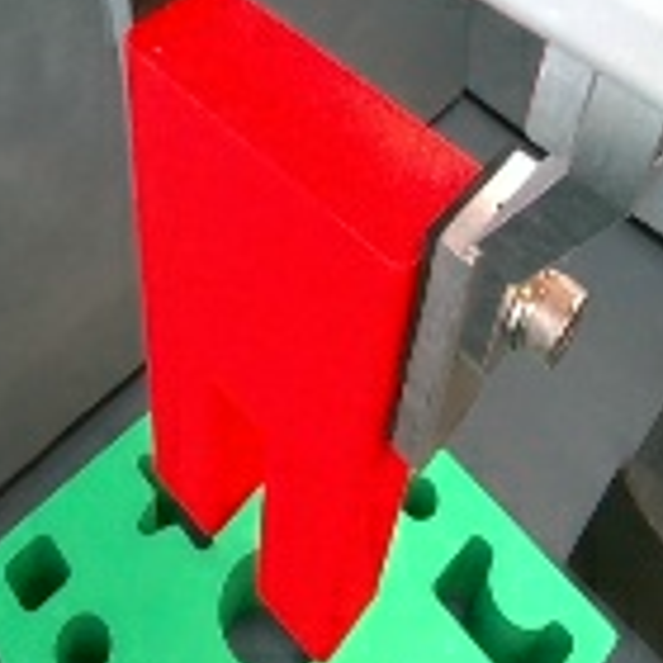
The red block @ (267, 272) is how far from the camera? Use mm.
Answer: 136 mm
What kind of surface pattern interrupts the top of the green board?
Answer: Cut-out holes of various shapes.
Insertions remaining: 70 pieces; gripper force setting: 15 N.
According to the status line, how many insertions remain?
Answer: 70 pieces.
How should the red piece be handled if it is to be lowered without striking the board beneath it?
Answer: Keep a firm grip on its sides and lower it slowly, with its prongs clear of the board or aligned with suitable openings.
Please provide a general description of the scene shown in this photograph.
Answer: A large red piece with a notch in its lower edge is held upright against a metal gripper jaw. Beneath it lies a green board with cut-out holes of various shapes. The surroundings consist of dark grey surfaces, with pale metal parts at the upper right.
